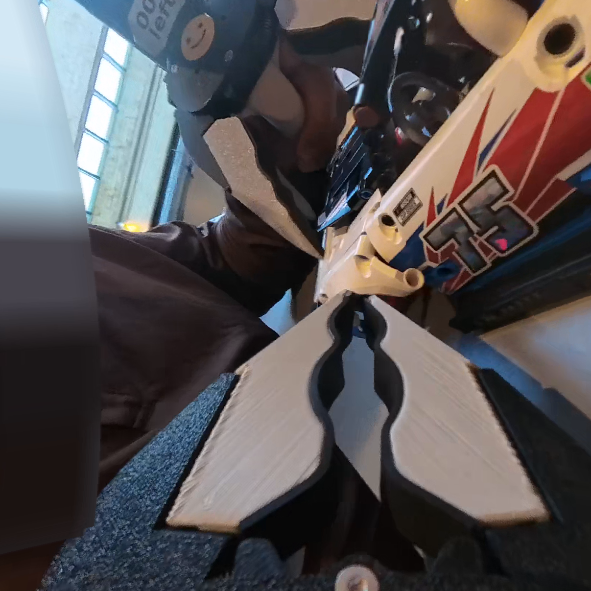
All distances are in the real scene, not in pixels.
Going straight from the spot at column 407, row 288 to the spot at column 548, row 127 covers 65 mm.
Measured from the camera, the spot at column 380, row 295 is 139 mm away.
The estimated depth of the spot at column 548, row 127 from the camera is 73 mm.
